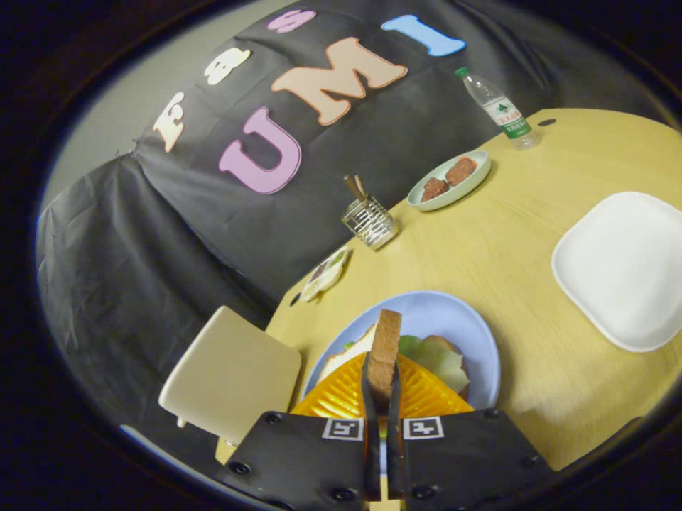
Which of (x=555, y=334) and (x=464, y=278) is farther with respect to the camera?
(x=464, y=278)

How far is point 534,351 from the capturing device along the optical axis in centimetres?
10.5

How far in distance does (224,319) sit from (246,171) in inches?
29.27

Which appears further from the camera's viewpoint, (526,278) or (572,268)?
(526,278)

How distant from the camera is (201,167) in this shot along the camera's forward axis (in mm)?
834

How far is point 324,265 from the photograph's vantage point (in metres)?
0.654

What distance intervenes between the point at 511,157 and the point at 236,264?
1.075 m

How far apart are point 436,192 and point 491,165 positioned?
0.150m

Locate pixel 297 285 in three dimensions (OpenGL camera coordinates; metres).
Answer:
(-0.151, -0.115, -0.779)

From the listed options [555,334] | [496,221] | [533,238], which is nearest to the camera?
[555,334]

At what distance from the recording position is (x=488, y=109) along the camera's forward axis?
0.292 metres

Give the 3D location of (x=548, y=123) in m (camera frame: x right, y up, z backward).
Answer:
(0.512, 0.426, -0.322)

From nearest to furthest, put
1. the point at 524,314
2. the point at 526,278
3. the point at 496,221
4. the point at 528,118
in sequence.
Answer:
the point at 524,314
the point at 526,278
the point at 496,221
the point at 528,118

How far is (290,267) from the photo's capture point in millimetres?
963

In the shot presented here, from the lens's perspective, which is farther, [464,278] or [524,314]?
[464,278]

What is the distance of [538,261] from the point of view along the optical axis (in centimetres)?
15.8

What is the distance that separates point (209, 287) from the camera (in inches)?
33.82

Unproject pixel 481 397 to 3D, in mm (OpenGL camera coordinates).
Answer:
(83, -103, -100)

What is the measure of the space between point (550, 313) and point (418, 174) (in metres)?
0.699

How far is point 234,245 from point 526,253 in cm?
100.9

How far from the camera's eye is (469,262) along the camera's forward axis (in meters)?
0.240

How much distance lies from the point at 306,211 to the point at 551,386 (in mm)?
865

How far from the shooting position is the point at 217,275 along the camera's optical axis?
920 mm
